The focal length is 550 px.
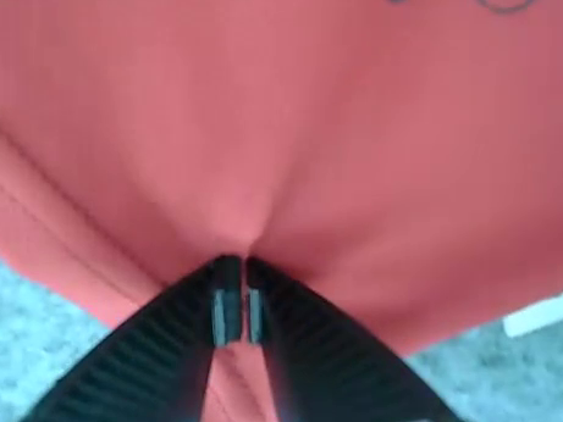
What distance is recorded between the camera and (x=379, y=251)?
125 millimetres

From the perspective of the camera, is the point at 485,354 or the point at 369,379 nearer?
the point at 369,379

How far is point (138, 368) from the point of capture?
0.094 metres

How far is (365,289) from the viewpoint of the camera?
12.9 centimetres

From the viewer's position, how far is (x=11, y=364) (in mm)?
122

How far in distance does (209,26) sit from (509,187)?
2.77 inches

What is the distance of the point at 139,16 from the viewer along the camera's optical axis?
0.088 m

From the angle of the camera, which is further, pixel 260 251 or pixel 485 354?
pixel 485 354

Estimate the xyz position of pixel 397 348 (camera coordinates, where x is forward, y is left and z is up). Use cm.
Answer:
(13.4, -2.8, -3.3)

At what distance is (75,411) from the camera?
8.6 cm

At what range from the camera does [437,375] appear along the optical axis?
145 mm

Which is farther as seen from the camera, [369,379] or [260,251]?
[260,251]

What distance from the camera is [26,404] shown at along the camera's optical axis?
0.431 feet

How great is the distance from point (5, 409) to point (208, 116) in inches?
3.45

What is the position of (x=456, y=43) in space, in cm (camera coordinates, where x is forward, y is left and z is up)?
(9.8, -3.1, 3.0)

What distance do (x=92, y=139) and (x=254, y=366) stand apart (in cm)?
6.8

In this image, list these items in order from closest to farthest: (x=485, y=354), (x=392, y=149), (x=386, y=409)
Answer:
(x=386, y=409)
(x=392, y=149)
(x=485, y=354)

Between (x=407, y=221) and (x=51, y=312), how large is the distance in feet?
0.255

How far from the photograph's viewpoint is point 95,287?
11.6 centimetres

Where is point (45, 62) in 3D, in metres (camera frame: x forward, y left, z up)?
(0.089, 0.039, 0.024)

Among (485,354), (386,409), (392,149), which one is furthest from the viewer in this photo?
(485,354)
